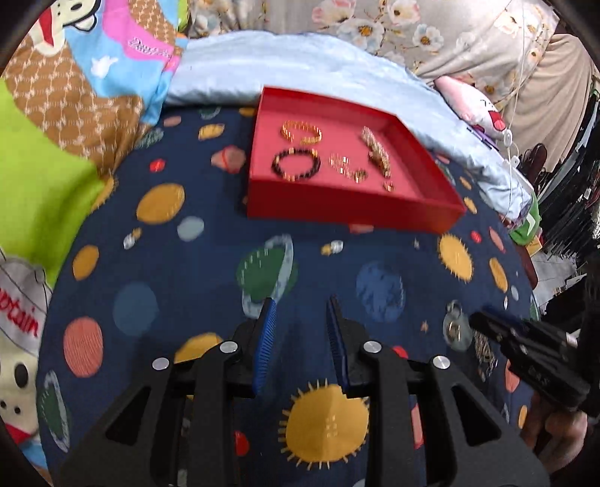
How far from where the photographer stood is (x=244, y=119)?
313 mm

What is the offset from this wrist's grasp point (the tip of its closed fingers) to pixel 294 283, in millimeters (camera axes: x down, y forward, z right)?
(-4, 49, -4)

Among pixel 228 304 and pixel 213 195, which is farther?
pixel 213 195

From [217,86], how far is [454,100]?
1070mm

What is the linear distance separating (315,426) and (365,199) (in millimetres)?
185

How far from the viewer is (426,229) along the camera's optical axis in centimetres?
24.3

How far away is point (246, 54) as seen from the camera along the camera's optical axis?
1.498 feet

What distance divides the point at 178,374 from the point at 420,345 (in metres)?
0.187

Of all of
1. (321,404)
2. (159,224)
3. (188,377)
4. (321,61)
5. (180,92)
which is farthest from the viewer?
(321,61)

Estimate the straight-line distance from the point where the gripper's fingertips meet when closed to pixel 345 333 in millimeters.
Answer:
45

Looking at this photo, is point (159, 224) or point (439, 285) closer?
point (159, 224)

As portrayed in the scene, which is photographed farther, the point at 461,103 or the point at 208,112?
the point at 461,103

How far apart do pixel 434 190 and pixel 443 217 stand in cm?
6.3

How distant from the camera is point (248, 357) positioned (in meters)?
0.076

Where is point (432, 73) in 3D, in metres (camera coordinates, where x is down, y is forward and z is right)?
(-0.887, 0.808, 0.691)

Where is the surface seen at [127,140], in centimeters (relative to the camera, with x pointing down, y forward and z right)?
(-13.8, 22.0, -23.1)

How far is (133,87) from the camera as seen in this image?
0.213 meters

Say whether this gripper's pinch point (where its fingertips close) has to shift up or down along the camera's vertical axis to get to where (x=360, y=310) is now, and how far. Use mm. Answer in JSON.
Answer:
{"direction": "down", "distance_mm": 20}

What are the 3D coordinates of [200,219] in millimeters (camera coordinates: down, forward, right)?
(-22, 194, -90)

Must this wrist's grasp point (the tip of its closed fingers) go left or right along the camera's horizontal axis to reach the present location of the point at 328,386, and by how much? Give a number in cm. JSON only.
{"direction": "right", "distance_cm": 2.0}

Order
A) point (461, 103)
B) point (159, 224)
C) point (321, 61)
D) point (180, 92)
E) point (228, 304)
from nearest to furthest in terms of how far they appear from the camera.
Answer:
point (228, 304) < point (159, 224) < point (180, 92) < point (321, 61) < point (461, 103)

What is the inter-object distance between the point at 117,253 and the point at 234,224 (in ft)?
0.371

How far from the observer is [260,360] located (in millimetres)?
77

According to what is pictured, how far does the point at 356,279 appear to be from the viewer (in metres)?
0.193

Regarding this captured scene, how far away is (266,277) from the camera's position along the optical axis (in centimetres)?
17.7

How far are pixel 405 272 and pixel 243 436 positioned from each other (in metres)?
0.199

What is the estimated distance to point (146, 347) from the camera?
12.3cm
